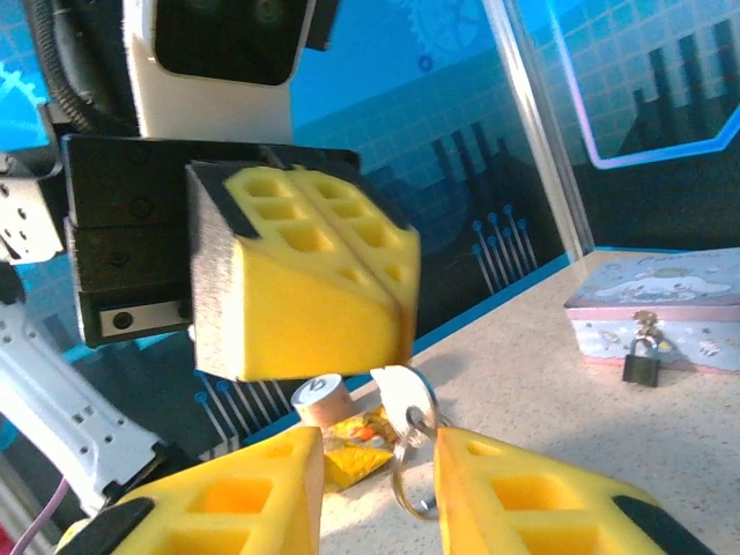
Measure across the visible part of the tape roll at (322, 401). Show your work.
True span: about 7.2 cm
Edges: (298, 414), (347, 390)
Span in pixels = sqrt((347 - 298)^2 + (414 - 390)^2) = 55 px
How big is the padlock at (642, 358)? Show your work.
True span: about 4.9 cm
Edges: (639, 384), (645, 336)
Span in pixels = sqrt((645 - 639)^2 + (384 - 336)^2) = 48 px
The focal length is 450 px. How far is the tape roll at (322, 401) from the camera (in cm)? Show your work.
Depth = focal length * true span / span in pixels = 450 * 7.2 / 55 = 58.9 cm
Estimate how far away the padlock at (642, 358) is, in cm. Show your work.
Depth = focal length * true span / span in pixels = 450 * 4.9 / 48 = 45.9 cm
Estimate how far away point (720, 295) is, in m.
0.411
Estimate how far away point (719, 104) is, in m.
0.586
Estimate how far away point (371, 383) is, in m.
0.711
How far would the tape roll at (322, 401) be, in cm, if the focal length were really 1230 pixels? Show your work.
Depth = focal length * true span / span in pixels = 1230 * 7.2 / 55 = 161.0 cm
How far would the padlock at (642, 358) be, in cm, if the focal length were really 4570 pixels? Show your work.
Depth = focal length * true span / span in pixels = 4570 * 4.9 / 48 = 466.5 cm
